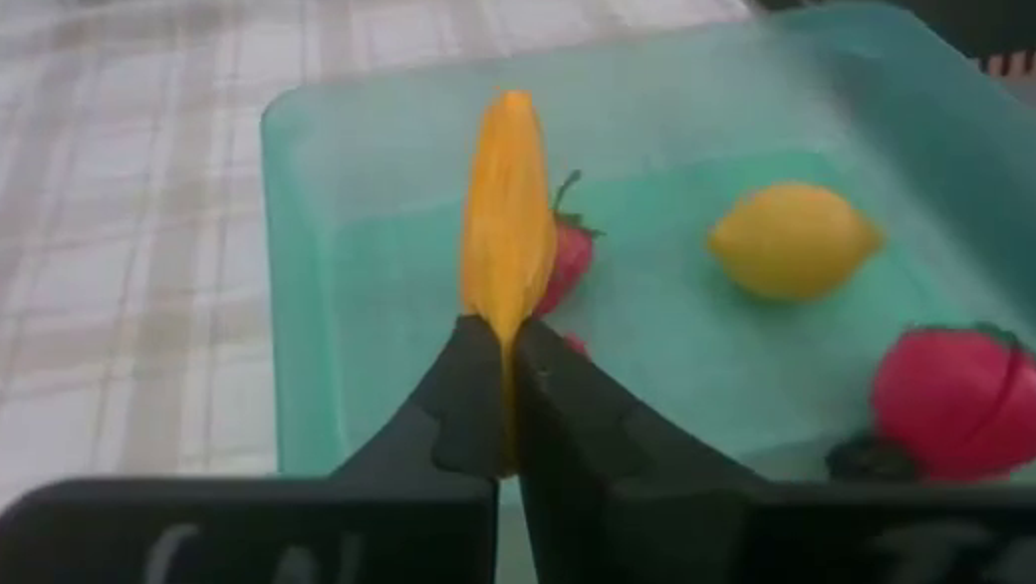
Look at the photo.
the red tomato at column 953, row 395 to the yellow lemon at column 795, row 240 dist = 6.5 centimetres.
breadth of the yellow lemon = 4.6 centimetres.
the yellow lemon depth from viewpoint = 22.5 centimetres.
